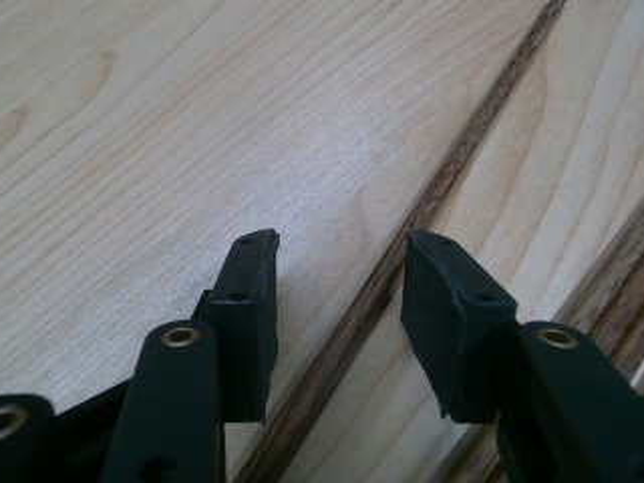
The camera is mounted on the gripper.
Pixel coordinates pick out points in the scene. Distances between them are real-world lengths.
> How far do you reckon the point at [473, 57] is from the point at [125, 294]? A rough figure will do.
approx 0.17 m
> Tell me the distance from the viewpoint to the point at [596, 184]. A rough figure will do.
Depth: 0.17 m.
> Say how far the point at [5, 101] is from the chopstick at pixel [463, 141]. A rough figure will do.
That's roughly 0.18 m.
> For this image, determine the depth of the chopstick at pixel [463, 141]. A rough figure will do.
I'd estimate 0.18 m.
> does the point at [473, 57] exceed 0.12 m in distance from the camera
(Y/N)
Y
> Between the point at [125, 294] and the point at [5, 101], which is at greater depth?
Probably the point at [5, 101].
> how far the point at [232, 210] from the point at [596, 184]
A rough figure will do.
approx 0.14 m
